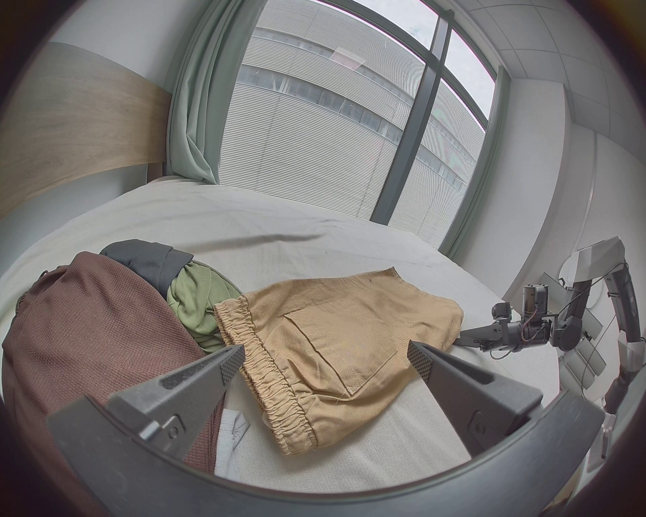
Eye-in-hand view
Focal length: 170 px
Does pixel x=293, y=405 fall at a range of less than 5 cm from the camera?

Nope

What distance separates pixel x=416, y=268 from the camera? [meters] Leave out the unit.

0.64

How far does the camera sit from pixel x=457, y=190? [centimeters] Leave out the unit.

151

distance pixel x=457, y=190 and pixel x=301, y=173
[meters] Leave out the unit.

1.66

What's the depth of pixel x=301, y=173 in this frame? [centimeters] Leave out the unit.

108

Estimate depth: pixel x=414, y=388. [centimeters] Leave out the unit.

19

